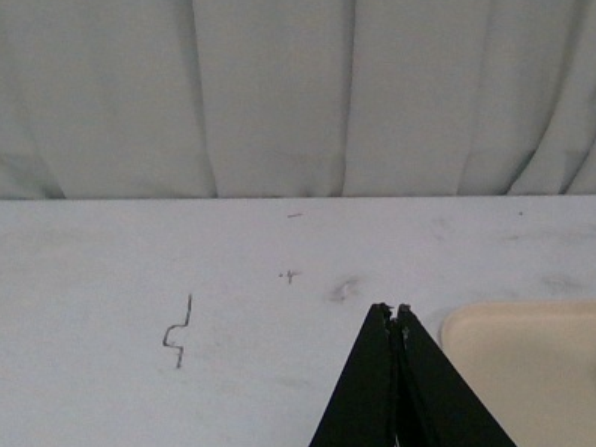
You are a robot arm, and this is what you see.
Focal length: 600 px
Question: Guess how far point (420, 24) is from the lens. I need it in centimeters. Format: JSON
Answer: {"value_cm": 43.5}

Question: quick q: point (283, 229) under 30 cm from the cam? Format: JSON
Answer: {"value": false}

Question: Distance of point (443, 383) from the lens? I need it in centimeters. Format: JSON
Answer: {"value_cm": 8.0}

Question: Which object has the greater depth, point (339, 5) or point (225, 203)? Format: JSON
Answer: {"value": "point (225, 203)"}

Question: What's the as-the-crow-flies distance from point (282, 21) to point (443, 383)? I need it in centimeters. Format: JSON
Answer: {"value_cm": 39.3}

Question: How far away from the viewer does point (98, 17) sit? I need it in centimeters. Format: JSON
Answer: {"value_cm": 43.0}

